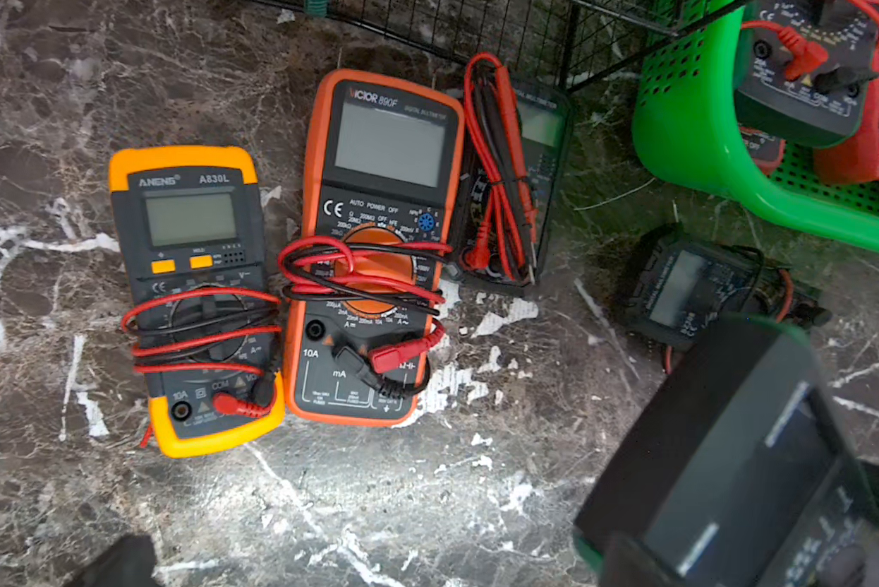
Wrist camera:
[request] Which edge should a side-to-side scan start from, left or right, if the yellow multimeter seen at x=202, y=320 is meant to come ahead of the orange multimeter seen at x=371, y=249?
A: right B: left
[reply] B
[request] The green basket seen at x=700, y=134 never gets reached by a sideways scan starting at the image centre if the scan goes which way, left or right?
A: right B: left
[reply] B
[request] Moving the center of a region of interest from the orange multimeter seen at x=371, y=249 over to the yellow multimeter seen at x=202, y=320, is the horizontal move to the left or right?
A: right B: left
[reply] B
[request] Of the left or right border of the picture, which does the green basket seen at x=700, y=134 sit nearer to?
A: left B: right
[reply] B
